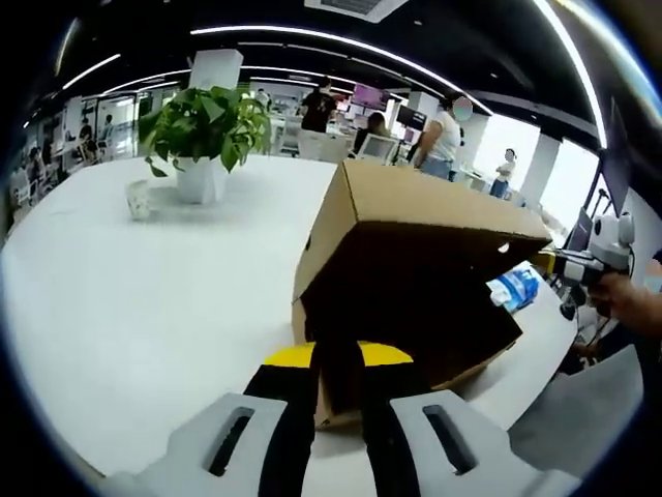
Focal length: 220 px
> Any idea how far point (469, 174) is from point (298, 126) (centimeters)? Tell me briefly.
A straight line from point (469, 174) to point (298, 126) would be 352.3 cm long.
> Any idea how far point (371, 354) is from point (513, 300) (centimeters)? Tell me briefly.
A straight line from point (371, 354) to point (513, 300) would be 48.2 cm long.
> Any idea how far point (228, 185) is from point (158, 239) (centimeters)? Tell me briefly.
A straight line from point (228, 185) to point (158, 239) would be 31.8 cm long.
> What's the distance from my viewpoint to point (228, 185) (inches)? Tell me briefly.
The depth of point (228, 185) is 23.5 in.
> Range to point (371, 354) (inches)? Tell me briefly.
The distance between the lens and point (371, 354) is 3.7 in.
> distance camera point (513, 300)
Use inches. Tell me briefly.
The range from the camera to point (513, 300) is 14.7 in.
